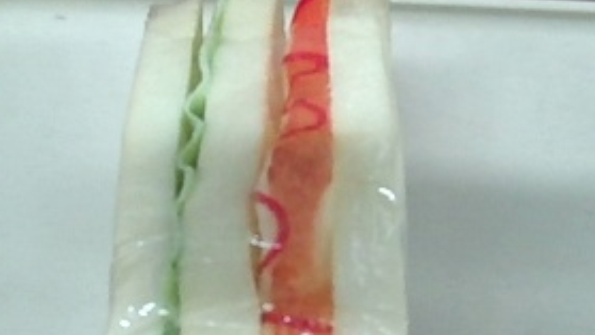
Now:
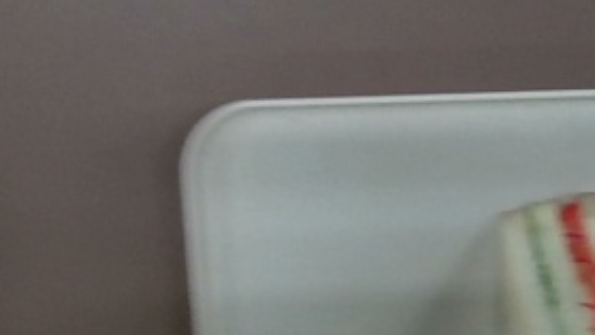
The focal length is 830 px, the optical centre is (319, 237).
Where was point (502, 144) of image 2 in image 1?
hidden
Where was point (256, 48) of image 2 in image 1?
out of view
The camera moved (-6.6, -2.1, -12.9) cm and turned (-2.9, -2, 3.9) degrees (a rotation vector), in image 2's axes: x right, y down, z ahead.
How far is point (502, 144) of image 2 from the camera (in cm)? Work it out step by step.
In image 1: hidden, so can't triangulate
Estimated depth ≈ 39.1 cm
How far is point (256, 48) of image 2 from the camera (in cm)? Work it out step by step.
In image 1: out of view, so can't triangulate
Estimated depth ≈ 38.0 cm
